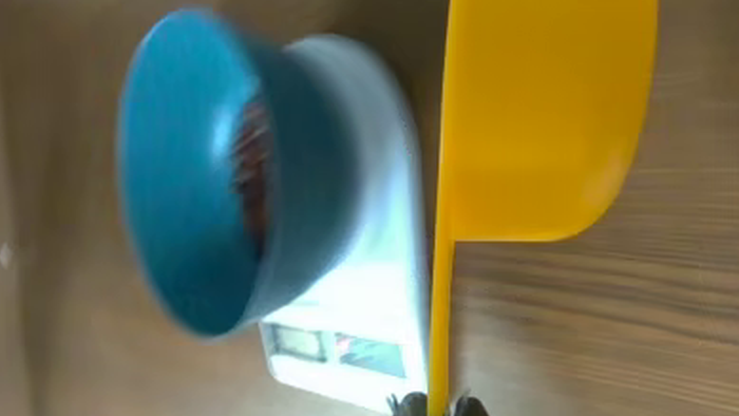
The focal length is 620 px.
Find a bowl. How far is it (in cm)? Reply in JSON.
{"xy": [204, 67], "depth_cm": 35.6}
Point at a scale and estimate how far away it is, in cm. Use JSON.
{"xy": [344, 337], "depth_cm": 37.4}
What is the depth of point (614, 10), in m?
0.10
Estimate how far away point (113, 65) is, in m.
0.63
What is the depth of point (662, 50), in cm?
25.2
